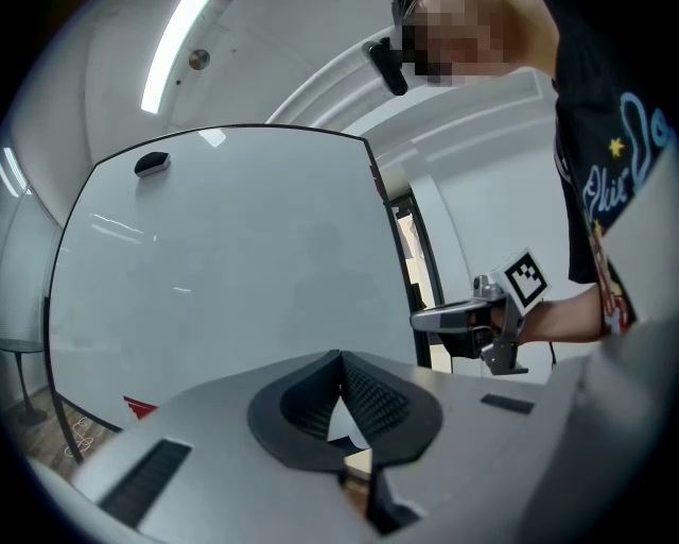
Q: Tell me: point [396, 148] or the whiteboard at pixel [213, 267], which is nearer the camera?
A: whiteboard at pixel [213, 267]
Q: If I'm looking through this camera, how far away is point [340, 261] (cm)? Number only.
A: 35.4
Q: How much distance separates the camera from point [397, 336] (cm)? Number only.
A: 34.5
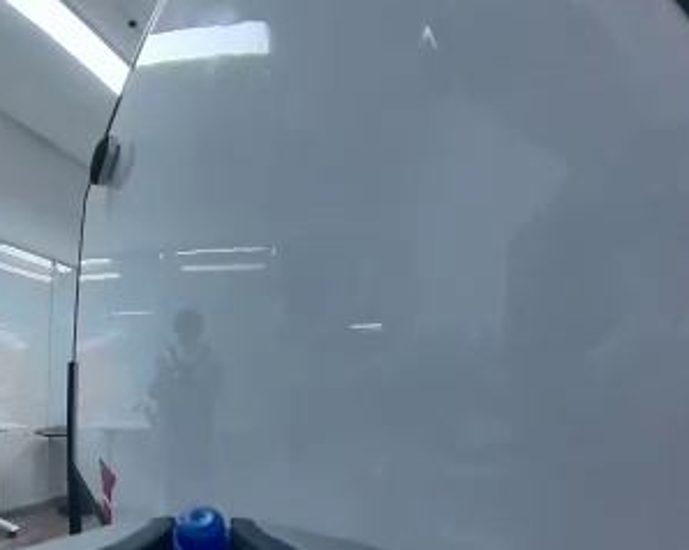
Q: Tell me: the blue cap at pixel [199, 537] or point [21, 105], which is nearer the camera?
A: blue cap at pixel [199, 537]
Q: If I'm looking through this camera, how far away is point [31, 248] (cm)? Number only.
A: 223.2
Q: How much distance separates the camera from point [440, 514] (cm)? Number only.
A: 10.6
